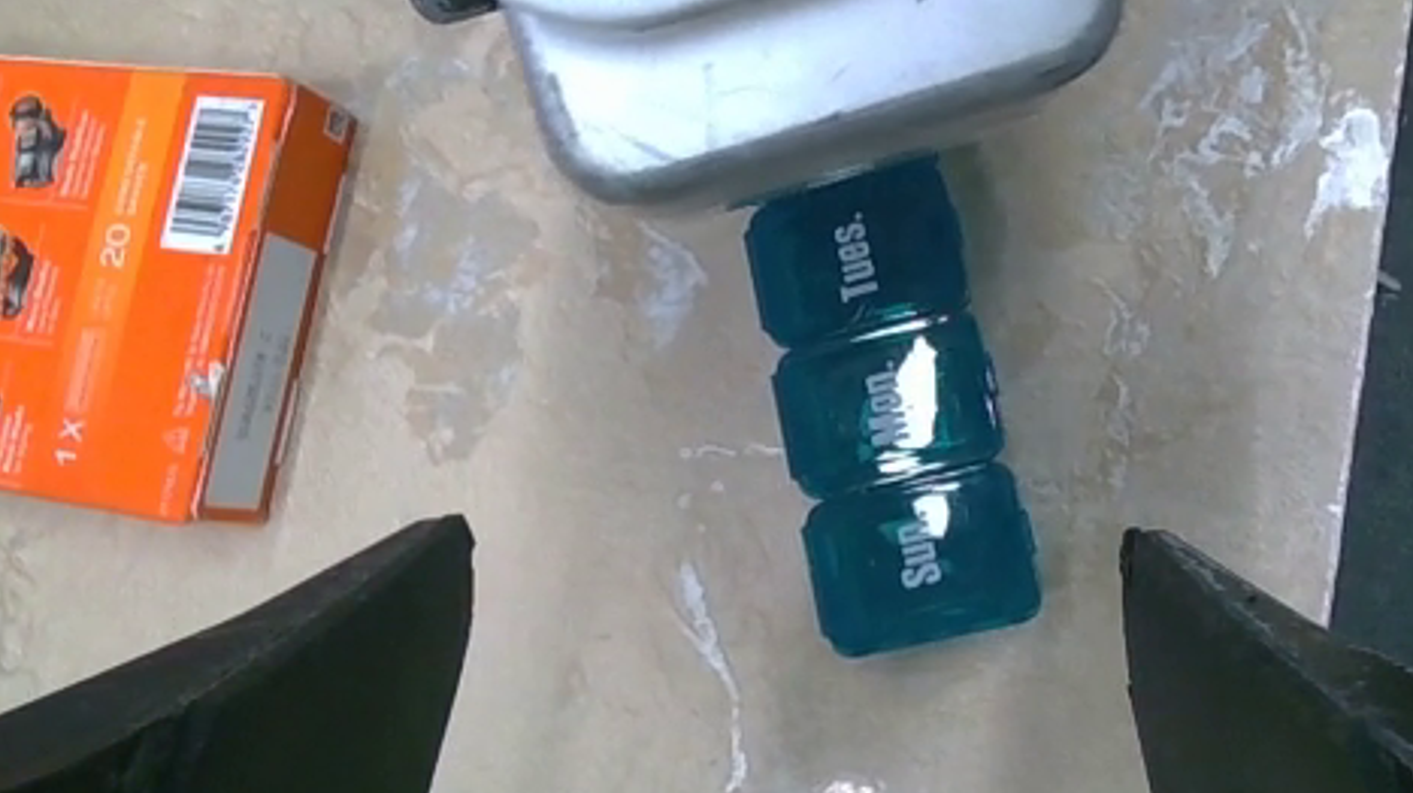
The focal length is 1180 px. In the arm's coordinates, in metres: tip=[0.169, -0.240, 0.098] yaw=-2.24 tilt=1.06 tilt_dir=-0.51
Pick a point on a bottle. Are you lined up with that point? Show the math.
Bottle: pixel (888, 398)
Where the gripper would land, going straight down: (903, 567)
Error right in the picture ≈ -0.002 m
Error up in the picture ≈ 0.030 m
Picture right, in the arm's axes = (cos(yaw), sin(yaw)) = (cos(-2.24), sin(-2.24)) = (-0.620, -0.784)
Picture up, in the arm's axes = (-sin(yaw), cos(yaw)) = (0.784, -0.620)
Move = error right · picture right + error up · picture up = -0.002 · (-0.620, -0.784) + 0.030 · (0.784, -0.620) = (0.025, -0.017) m
New position = tip + move = (0.169, -0.240) + (0.025, -0.017) = (0.194, -0.257) m
Distance to move = √(0.025² + (-0.017)²) = 0.030 m
Lined up (within 0.02 m)? 0.030 ≥ 0.02, so no
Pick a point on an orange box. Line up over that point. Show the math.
Orange box: pixel (101, 237)
Where the gripper would land, going straight down: (903, 567)
Error right in the picture ≈ -0.180 m
Error up in the picture ≈ 0.073 m
Picture right, in the arm's axes = (cos(yaw), sin(yaw)) = (cos(-2.24), sin(-2.24)) = (-0.620, -0.784)
Picture up, in the arm's axes = (-sin(yaw), cos(yaw)) = (0.784, -0.620)
Move = error right · picture right + error up · picture up = -0.180 · (-0.620, -0.784) + 0.073 · (0.784, -0.620) = (0.169, 0.096) m
New position = tip + move = (0.169, -0.240) + (0.169, 0.096) = (0.338, -0.144) m
Distance to move = √(0.169² + 0.096²) = 0.194 m
Lined up before moving (within 0.02 m)? 0.194 ≥ 0.02, so no
